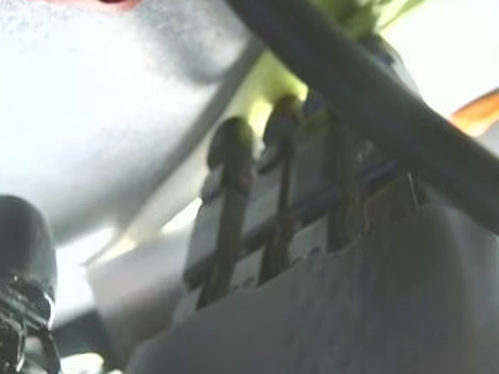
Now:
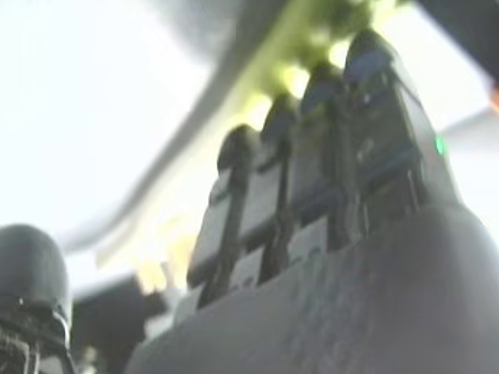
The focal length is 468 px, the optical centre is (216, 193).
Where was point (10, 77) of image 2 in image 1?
[20, 123]
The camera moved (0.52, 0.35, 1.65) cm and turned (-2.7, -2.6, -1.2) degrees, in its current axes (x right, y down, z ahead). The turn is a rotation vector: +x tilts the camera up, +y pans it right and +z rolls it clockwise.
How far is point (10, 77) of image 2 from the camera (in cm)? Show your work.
Match in image 1: (20, 123)
Lens distortion: small
Without the rotation = (20, 123) rotated by (2.7, 2.6, 1.2) degrees = (45, 98)
Parallax in x = 45 - 10 = 35 px
Pixels from centre = 45 - 216 = -171 px
Depth = (focal length · move right - pixels from centre · move ahead) / parallax = (468 · 0.52 - (-171) · 1.65) / 35 = (243.36 - (-282.15)) / 35 = 525.51 / 35 = 15.0 cm
